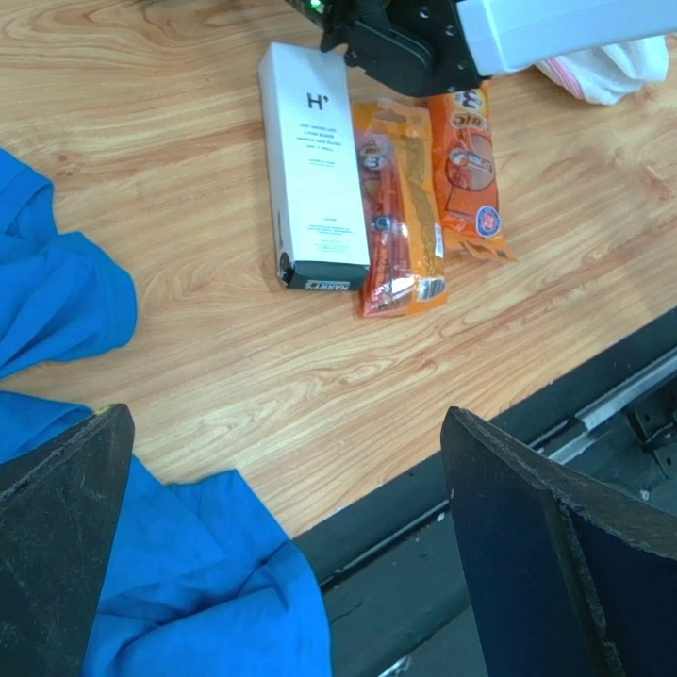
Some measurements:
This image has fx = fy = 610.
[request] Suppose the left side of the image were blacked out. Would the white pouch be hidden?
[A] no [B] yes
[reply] [A] no
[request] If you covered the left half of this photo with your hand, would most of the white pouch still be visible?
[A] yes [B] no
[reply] [A] yes
